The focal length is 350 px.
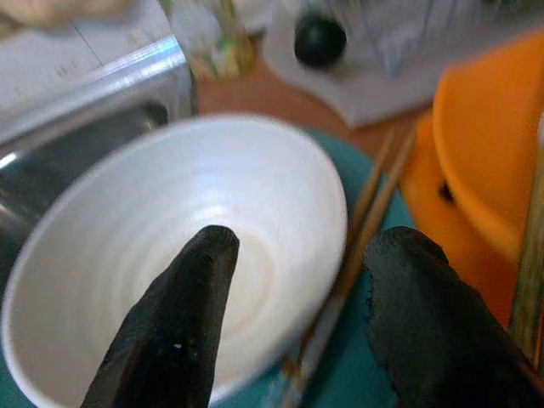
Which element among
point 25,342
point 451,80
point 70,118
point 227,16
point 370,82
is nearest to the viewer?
point 25,342

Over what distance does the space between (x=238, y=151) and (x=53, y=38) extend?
1.439 ft

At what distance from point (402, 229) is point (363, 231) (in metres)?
0.082

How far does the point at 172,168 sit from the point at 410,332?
0.589 feet

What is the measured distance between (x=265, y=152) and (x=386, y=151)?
89 mm

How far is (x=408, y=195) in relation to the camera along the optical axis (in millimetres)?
199

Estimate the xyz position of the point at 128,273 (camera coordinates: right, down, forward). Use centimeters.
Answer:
(-8.7, 4.5, 20.8)

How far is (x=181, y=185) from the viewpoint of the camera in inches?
8.71

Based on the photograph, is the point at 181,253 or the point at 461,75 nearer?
the point at 181,253

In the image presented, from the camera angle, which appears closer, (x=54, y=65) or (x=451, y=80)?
(x=451, y=80)

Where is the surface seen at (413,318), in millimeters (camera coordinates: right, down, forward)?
(30, 25, 72)

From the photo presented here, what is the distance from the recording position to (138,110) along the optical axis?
1.469 feet

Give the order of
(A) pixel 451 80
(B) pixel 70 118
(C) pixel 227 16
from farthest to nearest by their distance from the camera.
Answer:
(B) pixel 70 118 → (C) pixel 227 16 → (A) pixel 451 80

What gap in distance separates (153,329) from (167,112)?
0.369 m

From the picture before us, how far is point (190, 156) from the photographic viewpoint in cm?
21.5

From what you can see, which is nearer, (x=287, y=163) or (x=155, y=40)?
(x=287, y=163)

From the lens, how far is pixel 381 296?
0.291 ft

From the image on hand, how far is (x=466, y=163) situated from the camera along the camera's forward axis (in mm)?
163

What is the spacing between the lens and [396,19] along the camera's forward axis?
0.312m

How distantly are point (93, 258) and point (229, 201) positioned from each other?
0.284 ft

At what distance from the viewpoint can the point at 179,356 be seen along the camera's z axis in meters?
0.059

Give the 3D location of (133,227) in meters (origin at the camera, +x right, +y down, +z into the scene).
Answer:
(-0.087, 0.018, 0.216)

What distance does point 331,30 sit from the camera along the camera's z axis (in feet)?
0.958
